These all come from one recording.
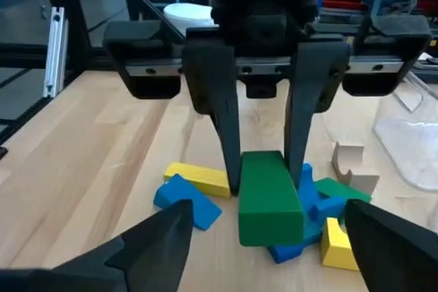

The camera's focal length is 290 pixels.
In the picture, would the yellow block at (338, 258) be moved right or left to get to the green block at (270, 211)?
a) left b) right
a
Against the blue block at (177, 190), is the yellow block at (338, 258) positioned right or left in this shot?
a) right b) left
a
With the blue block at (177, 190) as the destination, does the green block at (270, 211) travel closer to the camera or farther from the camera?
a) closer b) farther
b
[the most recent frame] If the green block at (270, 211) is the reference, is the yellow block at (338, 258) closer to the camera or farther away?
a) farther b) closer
a
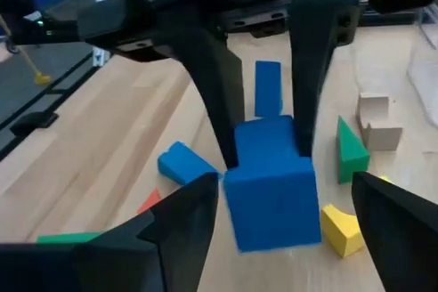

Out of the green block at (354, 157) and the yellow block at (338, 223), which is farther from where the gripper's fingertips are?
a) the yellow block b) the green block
b
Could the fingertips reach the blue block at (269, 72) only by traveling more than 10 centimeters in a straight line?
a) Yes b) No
a
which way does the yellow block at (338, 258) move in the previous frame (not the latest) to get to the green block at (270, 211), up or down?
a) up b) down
a
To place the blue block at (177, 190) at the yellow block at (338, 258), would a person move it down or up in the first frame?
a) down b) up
a
